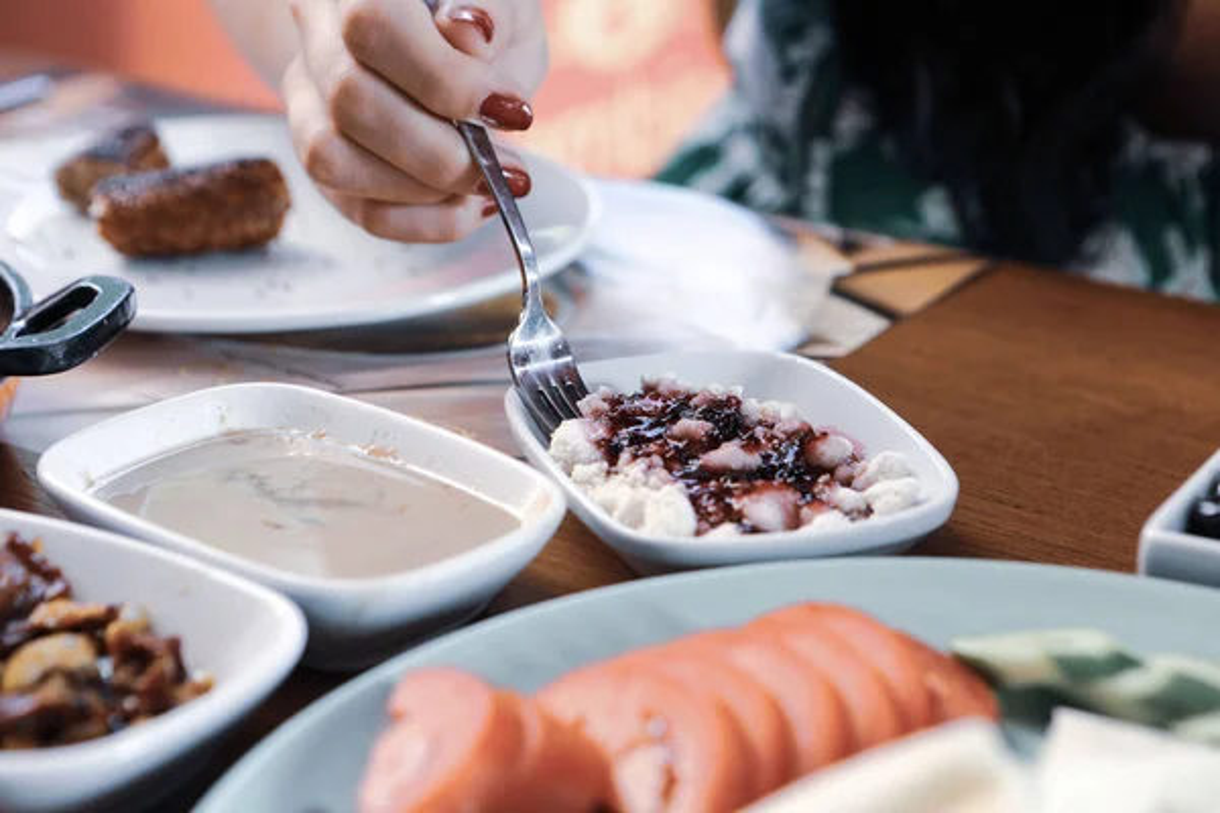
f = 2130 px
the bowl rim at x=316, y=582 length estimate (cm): 11.0
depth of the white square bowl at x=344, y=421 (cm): 51.7
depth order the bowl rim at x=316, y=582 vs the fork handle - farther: fork handle
